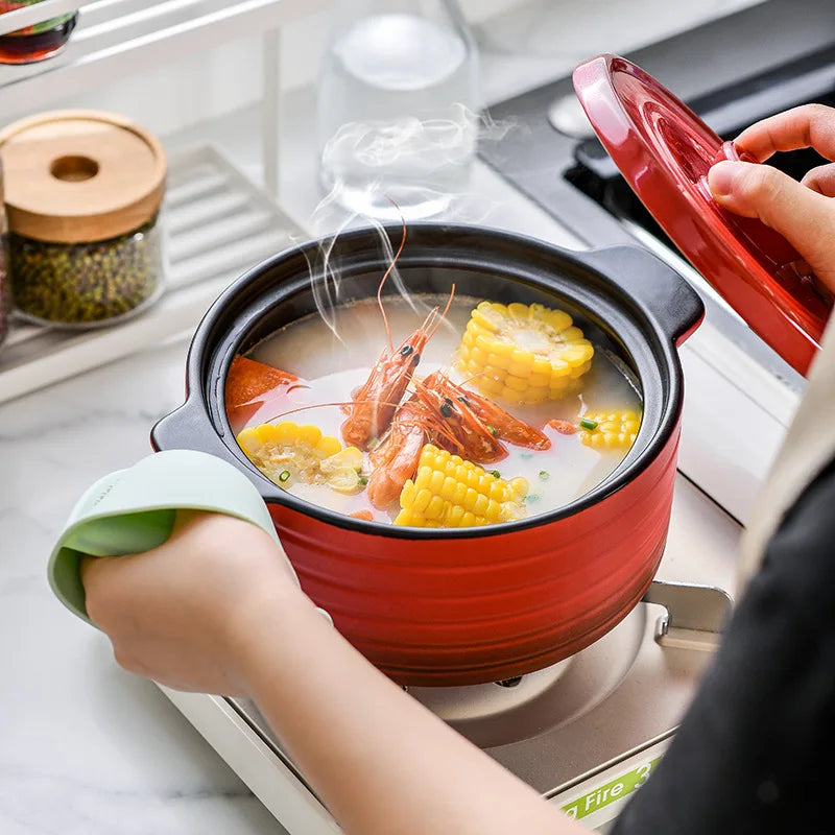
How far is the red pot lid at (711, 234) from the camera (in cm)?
125.9
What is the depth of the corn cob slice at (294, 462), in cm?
124.5
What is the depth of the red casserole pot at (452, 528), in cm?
119.2
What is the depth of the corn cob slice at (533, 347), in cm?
129.9
